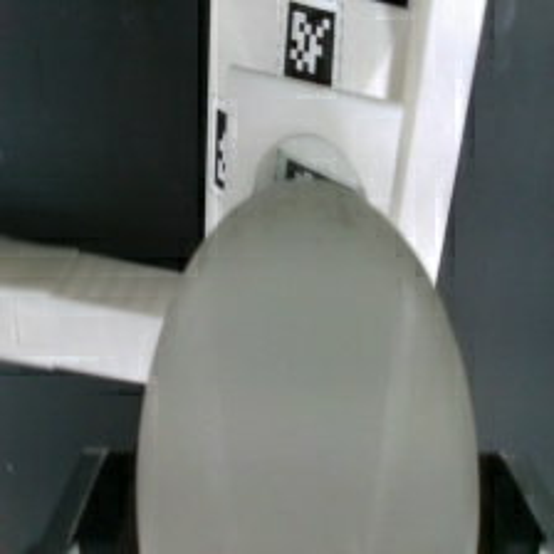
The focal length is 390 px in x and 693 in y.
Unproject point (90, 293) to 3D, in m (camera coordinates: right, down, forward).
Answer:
(-0.088, 0.005, 0.181)

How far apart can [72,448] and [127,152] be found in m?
0.11

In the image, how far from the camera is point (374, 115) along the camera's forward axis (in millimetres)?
126

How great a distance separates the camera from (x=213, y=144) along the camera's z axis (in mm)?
181

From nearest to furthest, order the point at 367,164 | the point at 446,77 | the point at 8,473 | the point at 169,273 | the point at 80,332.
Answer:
the point at 367,164, the point at 446,77, the point at 80,332, the point at 169,273, the point at 8,473

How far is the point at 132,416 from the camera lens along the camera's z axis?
0.743 ft

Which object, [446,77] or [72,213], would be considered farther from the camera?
[72,213]

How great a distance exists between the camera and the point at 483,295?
0.681 ft

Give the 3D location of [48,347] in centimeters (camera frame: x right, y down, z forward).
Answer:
(-10.6, 1.9, 17.9)

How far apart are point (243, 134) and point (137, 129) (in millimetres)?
86

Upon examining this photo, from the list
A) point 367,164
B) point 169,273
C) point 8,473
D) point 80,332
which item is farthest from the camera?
point 8,473

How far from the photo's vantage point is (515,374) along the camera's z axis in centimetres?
21.9

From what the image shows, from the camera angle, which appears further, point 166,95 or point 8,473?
point 8,473

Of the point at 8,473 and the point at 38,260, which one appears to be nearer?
the point at 38,260

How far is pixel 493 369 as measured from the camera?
0.714ft

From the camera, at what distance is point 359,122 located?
0.13m

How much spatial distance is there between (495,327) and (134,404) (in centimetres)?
20.2

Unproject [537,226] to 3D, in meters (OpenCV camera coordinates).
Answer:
(0.130, -0.013, 0.199)

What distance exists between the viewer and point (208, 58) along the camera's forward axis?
181 mm

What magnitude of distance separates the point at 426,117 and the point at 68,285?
0.537 ft

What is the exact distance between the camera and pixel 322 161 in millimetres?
127

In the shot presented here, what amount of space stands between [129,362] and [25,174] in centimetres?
7.7

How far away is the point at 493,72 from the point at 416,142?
5.3 centimetres
